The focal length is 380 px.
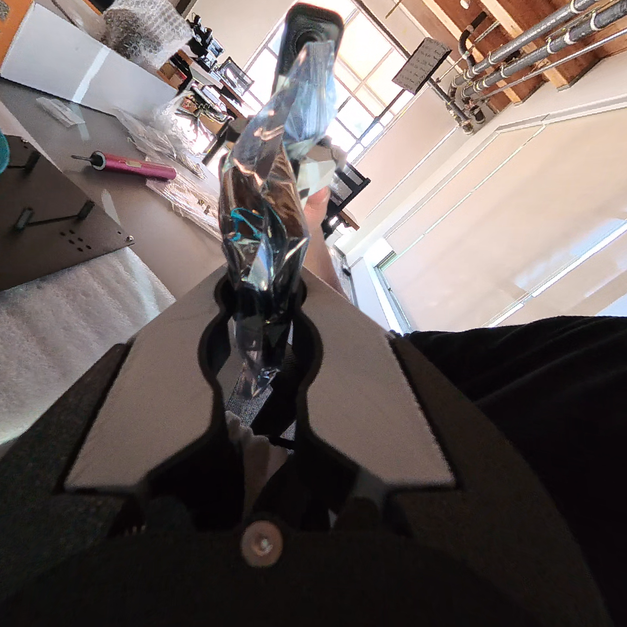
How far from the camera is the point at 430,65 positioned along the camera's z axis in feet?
8.16

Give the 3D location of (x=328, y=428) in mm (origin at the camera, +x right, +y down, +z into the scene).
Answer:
(2, 22, 74)

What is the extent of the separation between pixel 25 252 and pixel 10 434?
11.8cm

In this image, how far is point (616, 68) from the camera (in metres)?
3.62

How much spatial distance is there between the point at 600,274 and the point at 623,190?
0.71 metres

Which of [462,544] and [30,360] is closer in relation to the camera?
[462,544]

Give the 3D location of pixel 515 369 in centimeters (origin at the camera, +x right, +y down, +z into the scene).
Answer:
(17.9, 4.9, 37.3)

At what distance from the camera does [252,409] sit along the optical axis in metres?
0.19

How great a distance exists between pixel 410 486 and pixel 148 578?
0.04 metres

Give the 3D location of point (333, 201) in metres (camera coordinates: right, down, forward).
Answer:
(0.101, -0.715, 2.387)

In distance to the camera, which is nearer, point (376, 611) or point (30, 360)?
point (376, 611)

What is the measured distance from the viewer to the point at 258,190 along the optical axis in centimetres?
10.8

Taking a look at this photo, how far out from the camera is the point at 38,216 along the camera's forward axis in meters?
0.24

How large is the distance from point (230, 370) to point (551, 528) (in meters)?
0.28

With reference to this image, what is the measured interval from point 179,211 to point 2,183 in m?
0.25

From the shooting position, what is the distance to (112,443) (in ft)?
0.21

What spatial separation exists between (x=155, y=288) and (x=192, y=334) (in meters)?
0.24

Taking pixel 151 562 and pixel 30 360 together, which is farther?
pixel 30 360

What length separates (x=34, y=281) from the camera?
0.21 meters

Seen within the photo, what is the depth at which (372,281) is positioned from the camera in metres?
4.71

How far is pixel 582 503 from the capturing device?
257 mm
